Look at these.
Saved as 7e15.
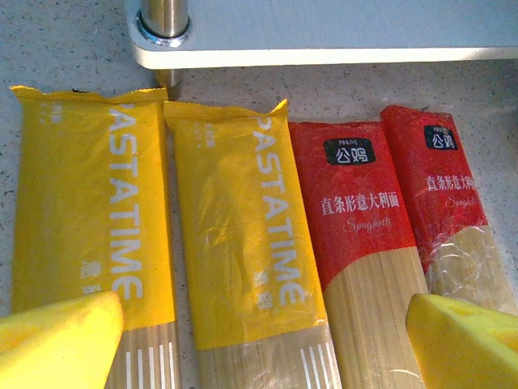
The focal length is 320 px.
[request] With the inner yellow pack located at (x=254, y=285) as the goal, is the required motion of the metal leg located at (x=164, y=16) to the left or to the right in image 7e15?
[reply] right
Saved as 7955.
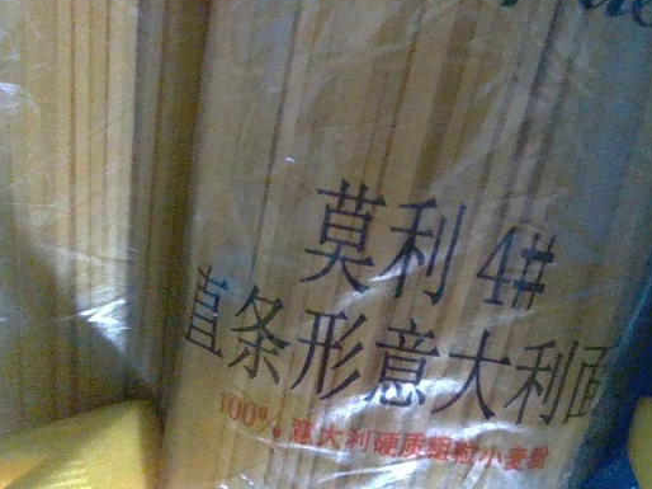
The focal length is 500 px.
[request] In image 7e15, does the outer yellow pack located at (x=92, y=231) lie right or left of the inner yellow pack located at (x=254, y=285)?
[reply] left
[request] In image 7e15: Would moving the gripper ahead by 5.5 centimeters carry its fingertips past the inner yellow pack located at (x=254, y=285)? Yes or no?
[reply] no
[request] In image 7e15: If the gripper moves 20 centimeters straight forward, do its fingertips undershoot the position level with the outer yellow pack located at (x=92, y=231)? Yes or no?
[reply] no
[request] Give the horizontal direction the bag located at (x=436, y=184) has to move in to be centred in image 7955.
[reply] left
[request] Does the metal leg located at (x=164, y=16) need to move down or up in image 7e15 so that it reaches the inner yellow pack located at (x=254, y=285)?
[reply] down
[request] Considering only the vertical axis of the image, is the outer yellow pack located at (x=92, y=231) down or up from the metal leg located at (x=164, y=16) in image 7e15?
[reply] down
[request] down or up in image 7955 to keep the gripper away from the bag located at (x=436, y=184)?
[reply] down
